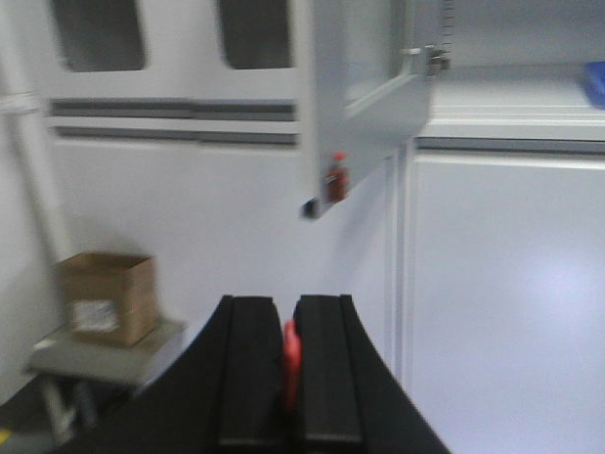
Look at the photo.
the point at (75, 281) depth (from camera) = 118.3 centimetres.
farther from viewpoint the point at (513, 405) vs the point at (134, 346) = The point at (134, 346).
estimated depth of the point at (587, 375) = 93.1 centimetres.
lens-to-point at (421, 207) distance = 89.7 centimetres.
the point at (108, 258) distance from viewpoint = 125.5 centimetres.
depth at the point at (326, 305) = 10.7 centimetres.
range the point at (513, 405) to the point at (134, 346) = 86.0 centimetres.
